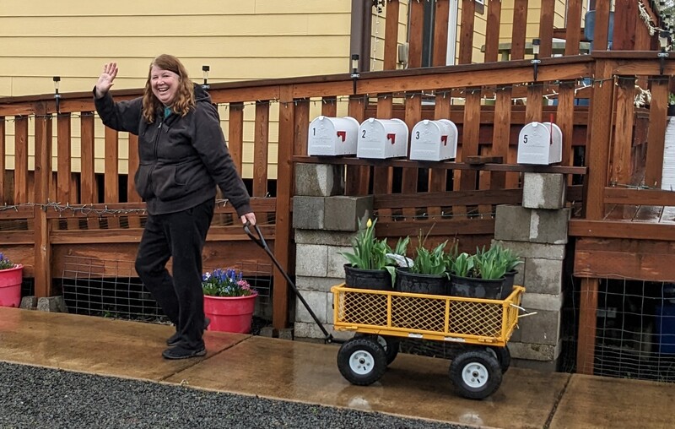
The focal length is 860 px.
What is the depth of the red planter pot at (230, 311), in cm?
582.8
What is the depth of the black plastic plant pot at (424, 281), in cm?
446.1
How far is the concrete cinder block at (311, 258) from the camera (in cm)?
556.6
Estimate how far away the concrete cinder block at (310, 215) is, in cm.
550.8
